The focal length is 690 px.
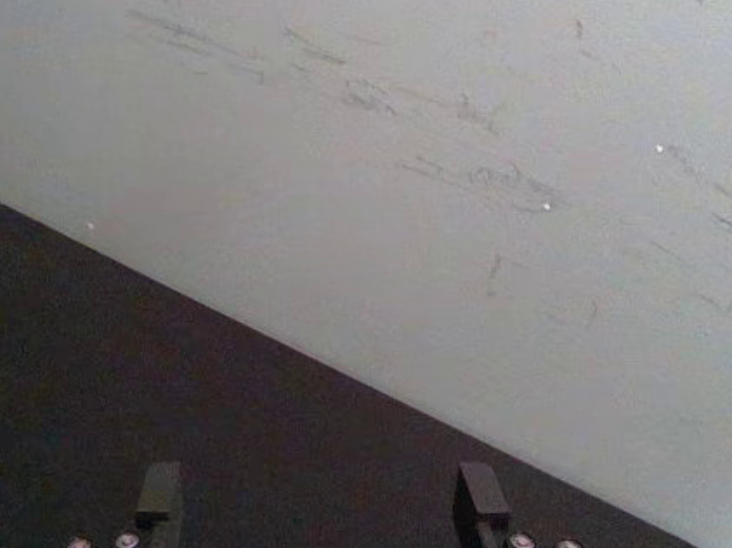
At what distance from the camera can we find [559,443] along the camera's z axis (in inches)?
17.68

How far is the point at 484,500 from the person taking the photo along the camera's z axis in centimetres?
15.5

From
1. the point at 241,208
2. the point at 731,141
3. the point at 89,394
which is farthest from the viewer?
the point at 241,208

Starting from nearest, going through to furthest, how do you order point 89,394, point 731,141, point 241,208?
point 89,394 < point 731,141 < point 241,208

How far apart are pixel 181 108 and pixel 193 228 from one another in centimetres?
7.8

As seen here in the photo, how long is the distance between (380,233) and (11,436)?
23.3 cm

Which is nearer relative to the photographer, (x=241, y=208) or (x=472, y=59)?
(x=472, y=59)

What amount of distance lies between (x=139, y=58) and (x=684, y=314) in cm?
35.4

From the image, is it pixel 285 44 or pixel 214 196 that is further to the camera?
pixel 214 196

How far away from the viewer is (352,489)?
0.36 metres

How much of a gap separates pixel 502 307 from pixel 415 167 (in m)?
0.10

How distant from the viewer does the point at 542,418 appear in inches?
17.53

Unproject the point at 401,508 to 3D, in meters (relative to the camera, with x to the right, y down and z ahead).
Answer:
(0.018, 0.123, 0.362)

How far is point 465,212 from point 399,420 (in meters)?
0.13

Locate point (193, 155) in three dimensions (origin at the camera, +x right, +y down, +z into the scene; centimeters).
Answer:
(-10.9, -7.5, 42.4)

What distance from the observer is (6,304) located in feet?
1.20

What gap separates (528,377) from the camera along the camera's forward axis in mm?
437

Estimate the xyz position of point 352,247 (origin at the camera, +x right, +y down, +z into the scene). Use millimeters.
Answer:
(-9, -17, 426)

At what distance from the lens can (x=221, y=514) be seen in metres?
0.31

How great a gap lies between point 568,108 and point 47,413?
0.31 metres

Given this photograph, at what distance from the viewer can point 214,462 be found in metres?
0.33

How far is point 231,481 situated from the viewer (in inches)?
12.91

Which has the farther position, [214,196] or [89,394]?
[214,196]
